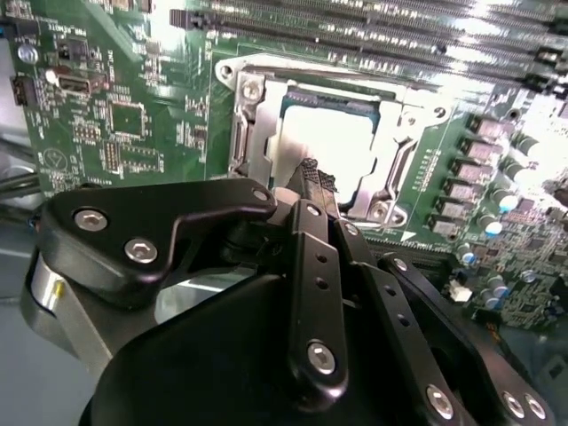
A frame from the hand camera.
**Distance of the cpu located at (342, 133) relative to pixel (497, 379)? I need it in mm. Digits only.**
106

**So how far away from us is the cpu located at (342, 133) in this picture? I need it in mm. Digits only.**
154

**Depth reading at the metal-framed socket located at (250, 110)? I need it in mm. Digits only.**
155

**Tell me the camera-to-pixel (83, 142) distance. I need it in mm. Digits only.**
173

